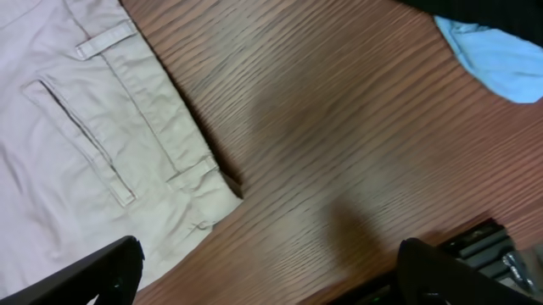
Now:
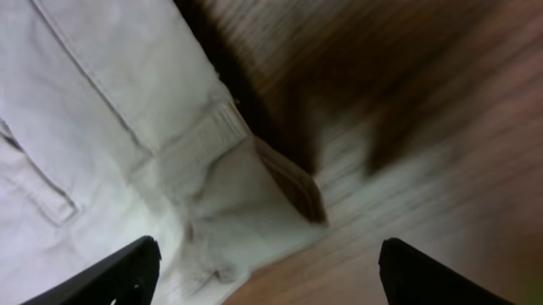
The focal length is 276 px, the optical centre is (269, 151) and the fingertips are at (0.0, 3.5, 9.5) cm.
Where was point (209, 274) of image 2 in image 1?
[194, 226]
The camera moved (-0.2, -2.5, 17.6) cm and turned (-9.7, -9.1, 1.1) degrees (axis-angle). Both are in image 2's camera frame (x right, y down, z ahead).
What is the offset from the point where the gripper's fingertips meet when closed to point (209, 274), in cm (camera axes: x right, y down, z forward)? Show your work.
Same point in image 1: (194, 226)
Lens distortion: small
Without the rotation = (194, 226) rotated by (9.7, 9.1, -1.1) degrees = (242, 177)
Disparity in y = 177 − 274 = -97 px
Pixels from centre = 177 − 151 = 26 px
Depth = (focal length × move down − pixels from centre × move ahead) / disparity = (276 × (-2.5) − 26 × 17.6) / (-97) = (-690 − 457.6) / (-97) = -1147.6 / (-97) = 11.8 cm
Right of the camera = (x − centre x) × depth / focal length = (209 − 269) × 11.8 / 276 = -2.6 cm
Down from the camera = (y − centre y) × depth / focal length = (274 − 151) × 11.8 / 276 = 5.3 cm
Offset = (right, down, depth) − fingertips = (-2.6, 5.3, 11.8) − (0.0, 3.5, 9.5) = (-2.6, 1.8, 2.3) cm
If I closed now, would that point be between the fingertips? no
